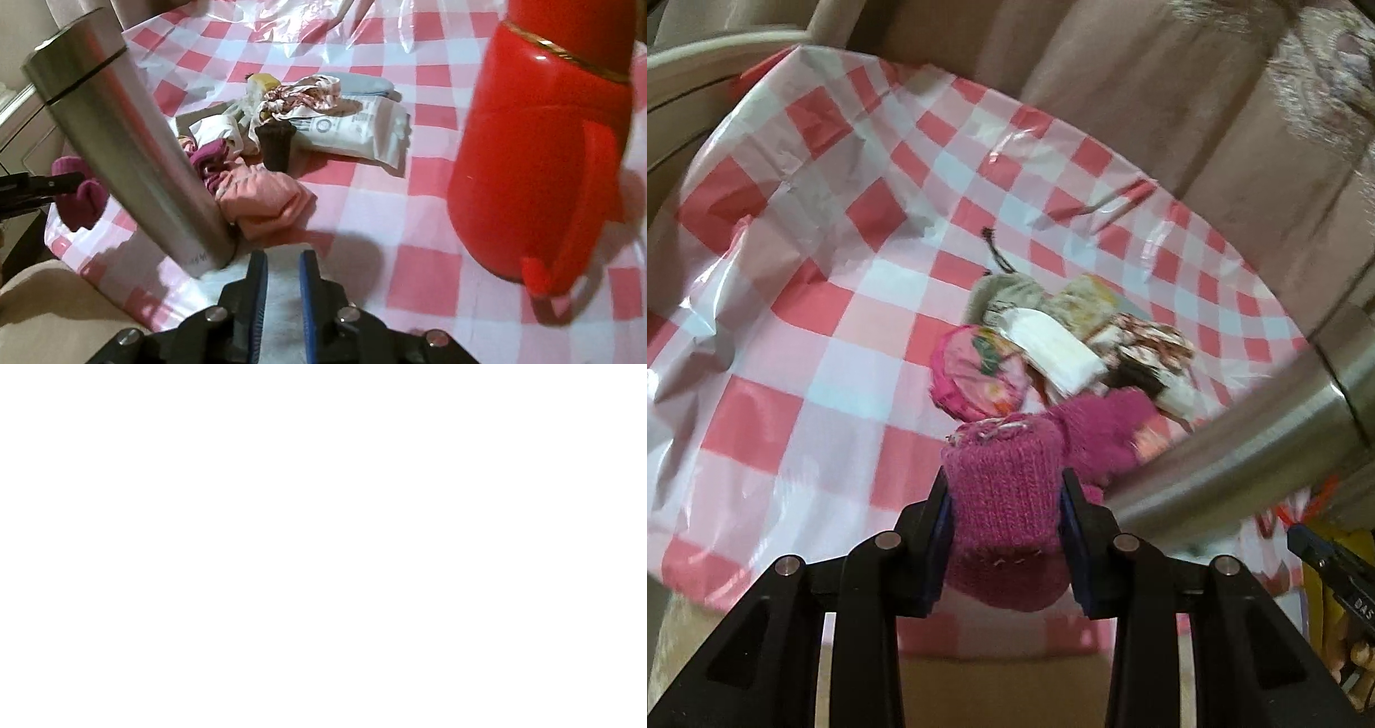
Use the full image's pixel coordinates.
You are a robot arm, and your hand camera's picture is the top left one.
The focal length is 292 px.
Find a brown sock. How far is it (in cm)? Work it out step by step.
Pixel: (276, 141)
Edges: (258, 141), (290, 148)
Apparent size = sqrt((290 - 258)^2 + (148 - 141)^2) = 33 px
True size: about 3.4 cm
Distance from the camera = focal length * true size / apparent size = 292 * 3.4 / 33 = 30.1 cm
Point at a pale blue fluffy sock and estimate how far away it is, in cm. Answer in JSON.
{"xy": [283, 362], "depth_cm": 16.2}
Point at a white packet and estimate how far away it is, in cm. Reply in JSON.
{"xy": [356, 127], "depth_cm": 27.2}
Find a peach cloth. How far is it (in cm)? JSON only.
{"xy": [267, 197], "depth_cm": 24.0}
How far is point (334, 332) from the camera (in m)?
0.073
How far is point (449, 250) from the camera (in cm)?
19.9
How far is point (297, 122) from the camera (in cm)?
29.8
